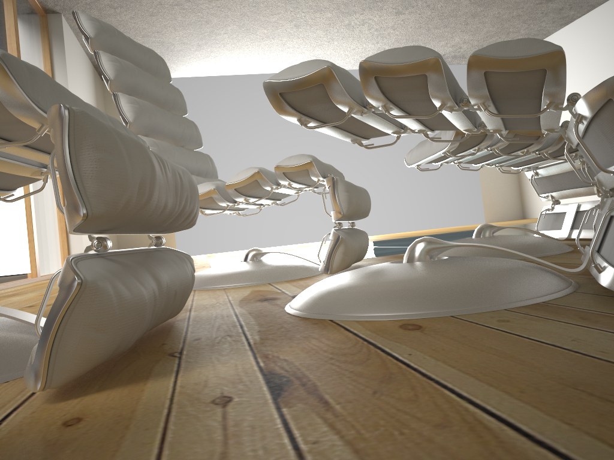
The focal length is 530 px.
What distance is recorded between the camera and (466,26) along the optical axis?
21.4ft

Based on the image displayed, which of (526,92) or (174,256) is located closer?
(526,92)

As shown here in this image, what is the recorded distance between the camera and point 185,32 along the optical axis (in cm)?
575

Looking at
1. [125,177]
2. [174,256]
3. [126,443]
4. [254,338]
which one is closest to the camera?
[126,443]

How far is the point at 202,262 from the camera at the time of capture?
4162 mm

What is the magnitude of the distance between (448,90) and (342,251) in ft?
2.72

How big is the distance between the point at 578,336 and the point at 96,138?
555mm

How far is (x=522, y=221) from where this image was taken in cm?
637

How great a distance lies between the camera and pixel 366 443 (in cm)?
35

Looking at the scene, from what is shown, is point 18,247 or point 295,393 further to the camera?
point 18,247

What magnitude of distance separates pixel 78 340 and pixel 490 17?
671cm

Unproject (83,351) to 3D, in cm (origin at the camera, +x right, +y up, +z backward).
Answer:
(-23, -14, -55)

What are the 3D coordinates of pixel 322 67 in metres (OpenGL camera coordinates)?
(0.02, 0.23, -0.83)

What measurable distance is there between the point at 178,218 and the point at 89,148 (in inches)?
13.9

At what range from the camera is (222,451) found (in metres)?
0.36

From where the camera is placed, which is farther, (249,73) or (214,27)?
(249,73)

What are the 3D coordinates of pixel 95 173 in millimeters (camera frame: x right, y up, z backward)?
(-217, 41, -547)

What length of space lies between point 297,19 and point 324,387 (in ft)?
18.8

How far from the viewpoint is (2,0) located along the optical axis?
381 centimetres

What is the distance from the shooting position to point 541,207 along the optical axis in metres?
7.74

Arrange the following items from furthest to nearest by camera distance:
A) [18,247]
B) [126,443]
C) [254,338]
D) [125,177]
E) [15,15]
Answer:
[15,15] > [18,247] > [254,338] > [125,177] > [126,443]

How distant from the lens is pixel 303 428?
1.28 ft

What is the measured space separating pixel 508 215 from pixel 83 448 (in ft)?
27.5
